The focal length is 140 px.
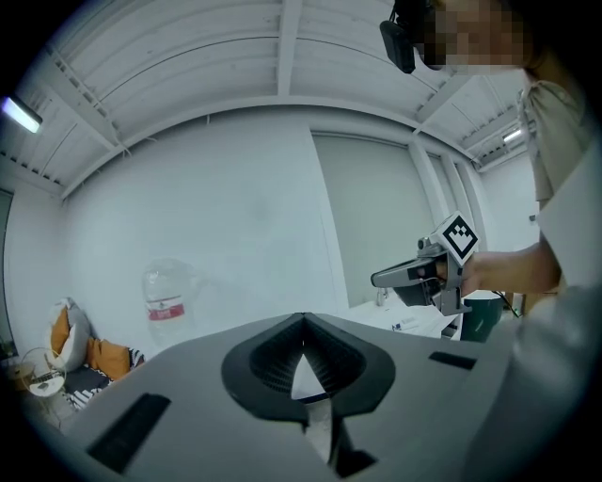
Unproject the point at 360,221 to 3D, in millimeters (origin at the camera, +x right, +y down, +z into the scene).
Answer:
(562, -193, 1257)

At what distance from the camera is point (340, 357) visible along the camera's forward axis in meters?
0.07

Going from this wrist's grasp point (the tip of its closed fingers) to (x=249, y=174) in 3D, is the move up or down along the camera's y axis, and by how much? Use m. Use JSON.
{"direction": "up", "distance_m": 0.577}

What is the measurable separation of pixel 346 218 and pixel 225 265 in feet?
3.47

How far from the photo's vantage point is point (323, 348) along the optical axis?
0.266ft

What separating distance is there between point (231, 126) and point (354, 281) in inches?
72.01

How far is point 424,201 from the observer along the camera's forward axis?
1.47 metres

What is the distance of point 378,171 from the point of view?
1.40 meters

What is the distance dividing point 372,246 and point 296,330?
1.33 m

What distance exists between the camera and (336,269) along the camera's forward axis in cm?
99.2

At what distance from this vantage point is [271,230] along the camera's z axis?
968 millimetres

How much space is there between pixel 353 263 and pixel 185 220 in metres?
1.39

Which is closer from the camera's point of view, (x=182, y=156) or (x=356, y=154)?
(x=182, y=156)

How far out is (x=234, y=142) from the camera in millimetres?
1025

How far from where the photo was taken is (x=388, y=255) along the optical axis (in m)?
1.26

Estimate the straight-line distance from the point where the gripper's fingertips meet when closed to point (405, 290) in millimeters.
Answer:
221

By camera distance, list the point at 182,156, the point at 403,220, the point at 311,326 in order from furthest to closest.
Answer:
the point at 403,220
the point at 182,156
the point at 311,326

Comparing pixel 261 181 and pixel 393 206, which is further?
pixel 393 206

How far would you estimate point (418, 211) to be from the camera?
55.97 inches

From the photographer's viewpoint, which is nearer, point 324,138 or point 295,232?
point 295,232

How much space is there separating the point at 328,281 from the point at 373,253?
1.885 ft

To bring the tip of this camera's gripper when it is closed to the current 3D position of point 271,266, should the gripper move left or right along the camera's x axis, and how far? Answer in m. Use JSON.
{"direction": "left", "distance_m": 0.203}

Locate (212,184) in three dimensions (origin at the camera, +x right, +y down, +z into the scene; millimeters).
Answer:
(-681, -444, 950)

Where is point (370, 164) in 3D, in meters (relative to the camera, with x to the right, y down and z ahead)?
(0.787, -0.883, 1.392)

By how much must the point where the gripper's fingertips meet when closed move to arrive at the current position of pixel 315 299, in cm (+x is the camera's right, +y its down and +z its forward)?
(9.8, 34.8, 83.4)

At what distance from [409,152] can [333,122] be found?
1.28 metres

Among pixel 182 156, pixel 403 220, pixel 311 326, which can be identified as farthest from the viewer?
pixel 403 220
